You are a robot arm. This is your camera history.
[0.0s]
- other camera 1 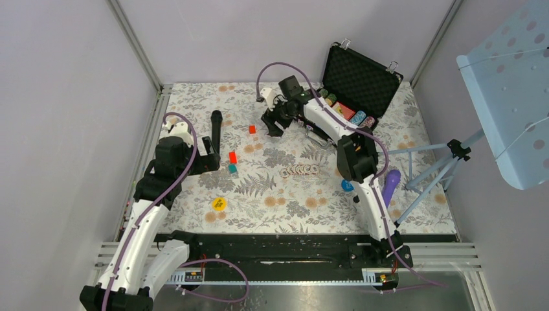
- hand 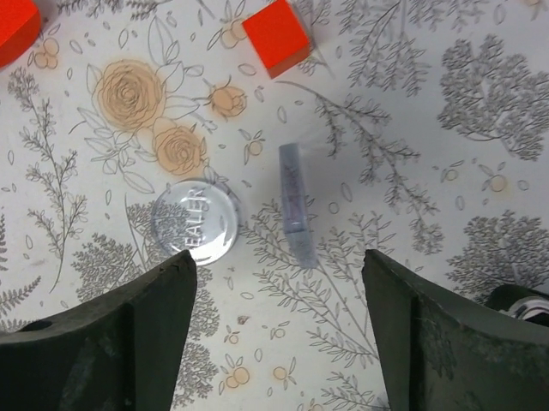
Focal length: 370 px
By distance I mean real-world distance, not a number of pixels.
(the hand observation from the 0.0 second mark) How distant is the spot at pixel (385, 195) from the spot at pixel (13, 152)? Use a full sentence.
The real-world distance between the spot at pixel (13, 152) and the spot at pixel (385, 195) is approximately 21.8 cm.
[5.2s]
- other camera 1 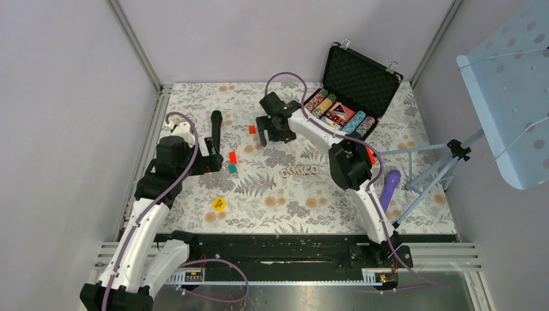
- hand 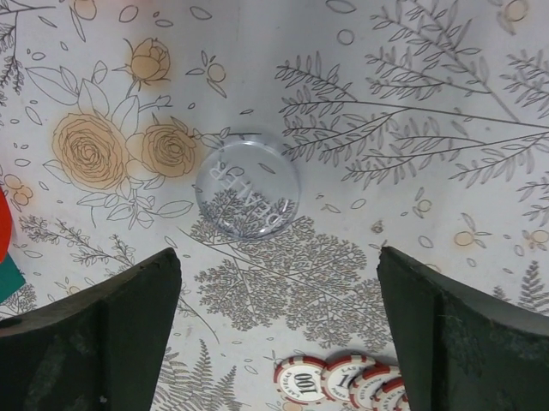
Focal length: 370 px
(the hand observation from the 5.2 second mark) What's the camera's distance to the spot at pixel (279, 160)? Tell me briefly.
The depth of the spot at pixel (279, 160) is 16.9 cm.
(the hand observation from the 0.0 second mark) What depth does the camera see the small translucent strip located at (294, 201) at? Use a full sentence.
Looking through the camera, the small translucent strip located at (294, 201) is about 20.7 cm away.
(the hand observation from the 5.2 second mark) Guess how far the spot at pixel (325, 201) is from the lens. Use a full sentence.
The camera is separated from the spot at pixel (325, 201) by 17.7 cm.
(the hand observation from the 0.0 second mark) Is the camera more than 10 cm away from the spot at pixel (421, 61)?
yep
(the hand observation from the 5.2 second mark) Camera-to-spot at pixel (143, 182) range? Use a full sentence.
In camera coordinates, the spot at pixel (143, 182) has a depth of 18.7 cm.
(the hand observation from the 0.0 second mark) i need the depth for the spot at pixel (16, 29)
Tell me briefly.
The spot at pixel (16, 29) sits 19.3 cm from the camera.
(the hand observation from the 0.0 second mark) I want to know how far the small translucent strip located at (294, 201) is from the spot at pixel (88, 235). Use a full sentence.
The 3D distance between the small translucent strip located at (294, 201) and the spot at pixel (88, 235) comes to 12.5 cm.
